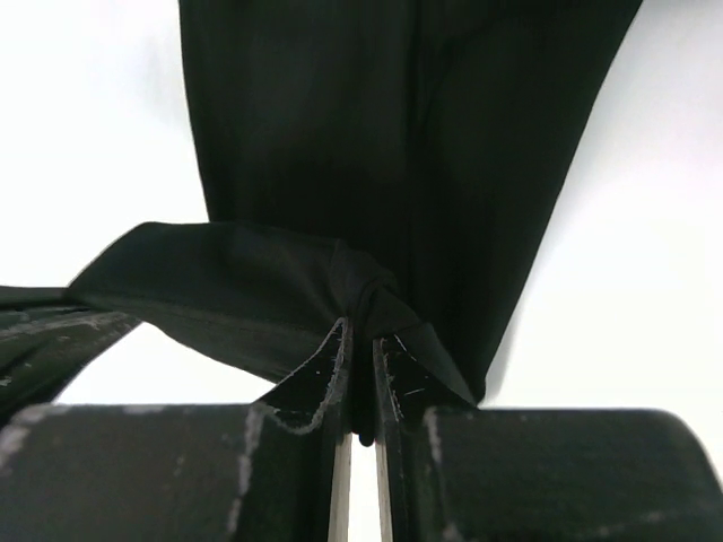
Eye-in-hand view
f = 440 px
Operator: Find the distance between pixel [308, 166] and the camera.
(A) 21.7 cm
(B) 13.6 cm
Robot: (A) 21.7 cm
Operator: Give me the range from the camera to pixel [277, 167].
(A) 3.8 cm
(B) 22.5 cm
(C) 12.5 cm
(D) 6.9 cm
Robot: (B) 22.5 cm
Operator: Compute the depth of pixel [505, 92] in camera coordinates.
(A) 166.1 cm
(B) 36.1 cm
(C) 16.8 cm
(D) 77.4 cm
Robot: (C) 16.8 cm
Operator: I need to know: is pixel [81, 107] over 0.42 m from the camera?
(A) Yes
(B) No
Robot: (B) No
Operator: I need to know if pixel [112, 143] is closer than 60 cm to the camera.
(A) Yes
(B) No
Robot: (A) Yes
